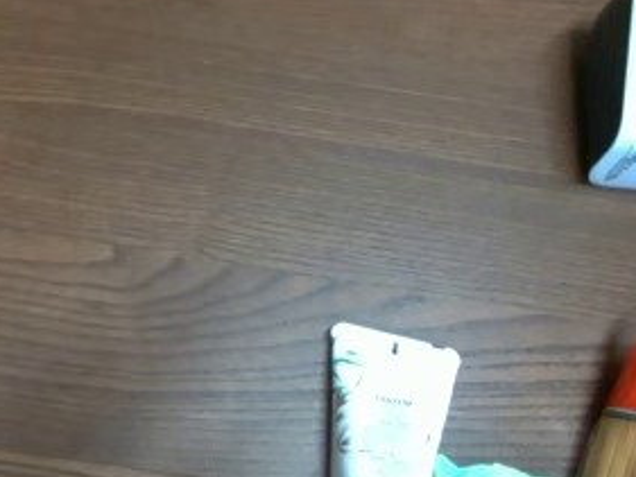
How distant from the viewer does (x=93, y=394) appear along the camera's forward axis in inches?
15.96

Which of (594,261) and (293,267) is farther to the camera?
(594,261)

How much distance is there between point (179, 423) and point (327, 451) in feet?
0.28

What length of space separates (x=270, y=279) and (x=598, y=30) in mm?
269

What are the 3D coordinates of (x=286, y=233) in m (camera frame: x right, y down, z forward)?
(-0.020, -0.003, 0.450)

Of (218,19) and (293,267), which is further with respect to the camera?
(218,19)

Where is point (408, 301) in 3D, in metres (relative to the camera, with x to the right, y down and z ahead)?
(0.054, 0.038, 0.450)

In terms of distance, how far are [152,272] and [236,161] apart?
0.286ft

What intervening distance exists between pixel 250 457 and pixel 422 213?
18.2 cm

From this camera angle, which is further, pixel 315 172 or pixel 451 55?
pixel 451 55

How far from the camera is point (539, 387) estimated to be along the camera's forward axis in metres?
0.45

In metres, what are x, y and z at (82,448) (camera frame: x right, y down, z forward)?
(-0.129, 0.115, 0.396)

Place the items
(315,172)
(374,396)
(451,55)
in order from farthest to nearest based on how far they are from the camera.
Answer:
(451,55)
(315,172)
(374,396)

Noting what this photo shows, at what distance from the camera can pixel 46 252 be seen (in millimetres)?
424

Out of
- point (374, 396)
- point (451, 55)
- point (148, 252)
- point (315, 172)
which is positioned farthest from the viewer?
point (451, 55)

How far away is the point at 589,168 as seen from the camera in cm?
48.1

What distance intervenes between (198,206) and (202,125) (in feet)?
0.18

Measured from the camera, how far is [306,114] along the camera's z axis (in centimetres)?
47.7

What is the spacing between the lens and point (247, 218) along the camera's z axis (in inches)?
17.71

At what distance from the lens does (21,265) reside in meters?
0.42

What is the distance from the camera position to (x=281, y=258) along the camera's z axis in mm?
446

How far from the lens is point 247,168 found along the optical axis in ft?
1.51

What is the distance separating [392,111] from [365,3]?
0.08 meters
